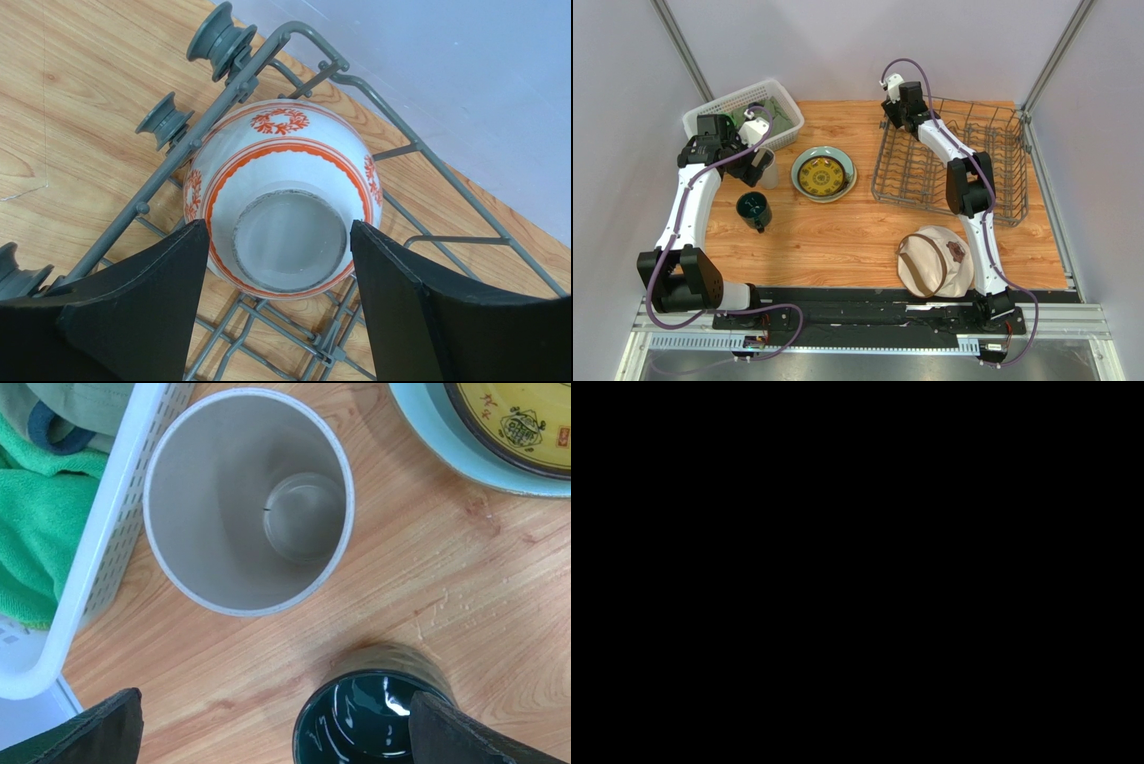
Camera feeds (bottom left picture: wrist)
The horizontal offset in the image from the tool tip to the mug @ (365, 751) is 5.8 centimetres to the right.
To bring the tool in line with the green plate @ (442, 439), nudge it right.
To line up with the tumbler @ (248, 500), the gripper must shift left.
